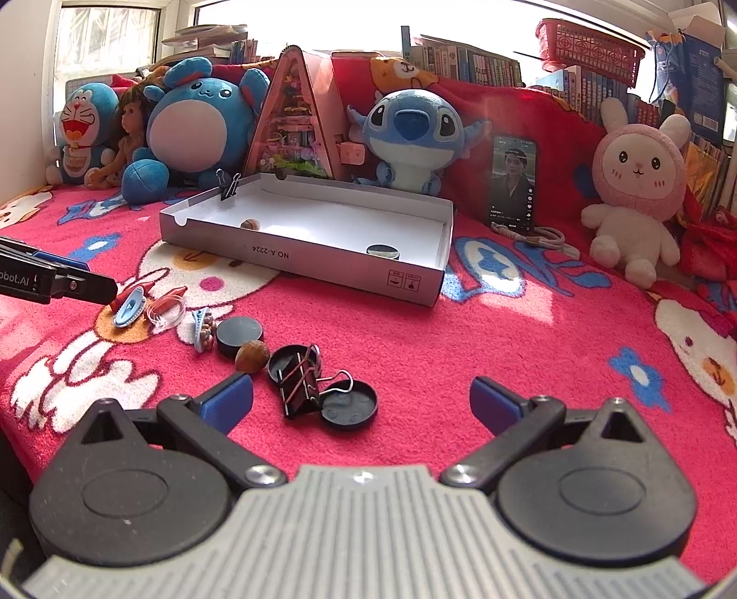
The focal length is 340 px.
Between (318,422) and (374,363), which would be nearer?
(318,422)

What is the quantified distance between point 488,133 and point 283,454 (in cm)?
53.4

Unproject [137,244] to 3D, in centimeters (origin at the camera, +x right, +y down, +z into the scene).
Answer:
(-25.8, -5.5, 32.7)

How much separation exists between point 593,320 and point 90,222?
0.641 m

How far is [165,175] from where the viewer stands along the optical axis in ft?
1.471

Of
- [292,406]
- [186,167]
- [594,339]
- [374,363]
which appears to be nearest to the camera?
[292,406]

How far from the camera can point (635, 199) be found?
36.9cm

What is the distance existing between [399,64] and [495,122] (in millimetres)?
189

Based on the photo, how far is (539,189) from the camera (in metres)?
0.482

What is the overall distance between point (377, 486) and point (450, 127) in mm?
472

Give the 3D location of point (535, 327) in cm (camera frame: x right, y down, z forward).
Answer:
(14.7, 3.0, 26.9)

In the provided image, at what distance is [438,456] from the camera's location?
0.529 ft

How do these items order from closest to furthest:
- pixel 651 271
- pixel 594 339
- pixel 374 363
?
1. pixel 374 363
2. pixel 594 339
3. pixel 651 271

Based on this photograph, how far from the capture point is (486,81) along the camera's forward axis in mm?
514

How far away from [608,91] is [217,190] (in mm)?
669

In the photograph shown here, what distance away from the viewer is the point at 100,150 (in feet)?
1.776

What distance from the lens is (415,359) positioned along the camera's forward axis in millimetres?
227

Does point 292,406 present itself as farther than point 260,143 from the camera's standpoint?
No

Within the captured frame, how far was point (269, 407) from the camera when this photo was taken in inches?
7.14

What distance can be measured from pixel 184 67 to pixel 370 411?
58.9 cm

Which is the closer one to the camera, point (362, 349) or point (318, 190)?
point (362, 349)

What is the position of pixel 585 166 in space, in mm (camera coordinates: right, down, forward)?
(375, -214, 465)

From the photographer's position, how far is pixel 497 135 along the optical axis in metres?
0.489
